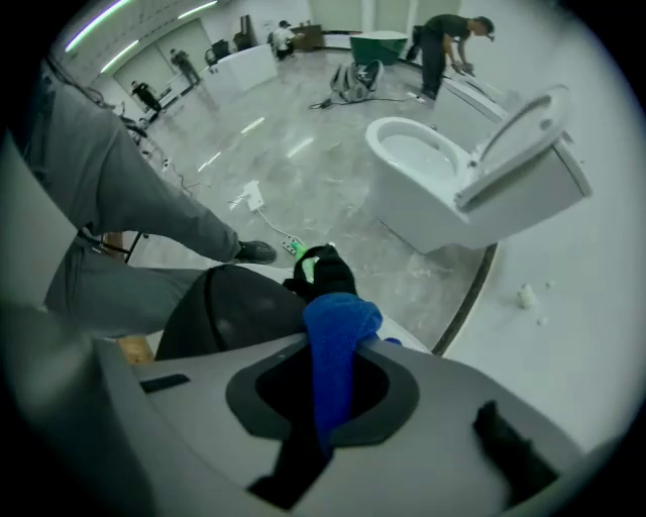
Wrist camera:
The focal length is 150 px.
The spot at 215,247 — depth? (Unit: m) Answer: 0.454 m
Distance of the spot at 448,150 from the lens? (Unit: m) Answer: 0.441 m
Is the spot at 459,272 further away from the camera than the spot at 240,177? Answer: no
Measure how far the spot at 348,207 and the spot at 215,247 are from each other. (Unit: m) Answer: 0.640 m
If I drew a straight line from the spot at 451,262 to the spot at 459,272, how long would it be? (Unit: m) Answer: 0.079 m
Depth reading at the spot at 348,207? (Unit: m) Answer: 0.778 m
